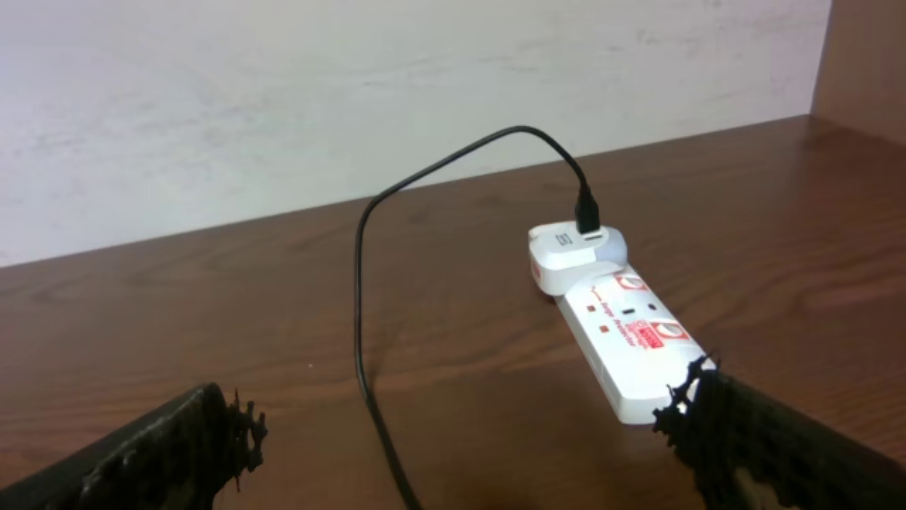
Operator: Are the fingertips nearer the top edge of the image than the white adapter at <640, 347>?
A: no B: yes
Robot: A: no
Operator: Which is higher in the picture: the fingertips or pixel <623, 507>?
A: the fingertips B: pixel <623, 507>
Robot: A: the fingertips
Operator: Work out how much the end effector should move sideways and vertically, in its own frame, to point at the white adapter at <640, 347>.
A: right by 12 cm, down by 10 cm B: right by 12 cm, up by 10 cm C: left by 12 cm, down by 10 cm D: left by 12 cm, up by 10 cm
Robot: A: right by 12 cm, down by 10 cm
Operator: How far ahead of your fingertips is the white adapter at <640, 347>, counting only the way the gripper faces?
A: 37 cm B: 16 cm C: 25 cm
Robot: B: 16 cm
